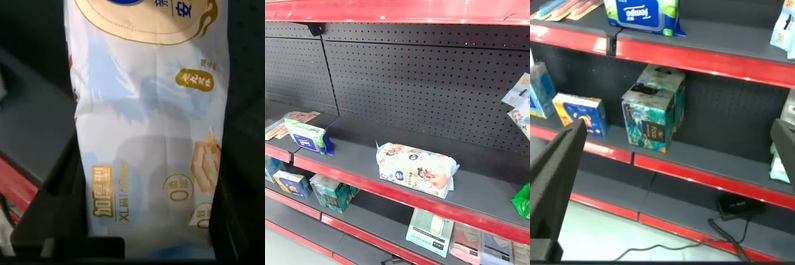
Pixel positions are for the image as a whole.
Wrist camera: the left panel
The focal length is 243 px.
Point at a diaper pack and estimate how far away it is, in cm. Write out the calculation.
Position in the image: (146, 147)
Opposite edges: (76, 129), (223, 129)
Apparent size = 223 − 76 = 147 px
Real size ≈ 5.2 cm
Depth = focal length × real size ÷ apparent size = 243 × 5.2 ÷ 147 = 8.6 cm
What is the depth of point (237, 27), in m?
0.329
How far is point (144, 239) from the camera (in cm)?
8.5
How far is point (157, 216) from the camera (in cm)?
8.3
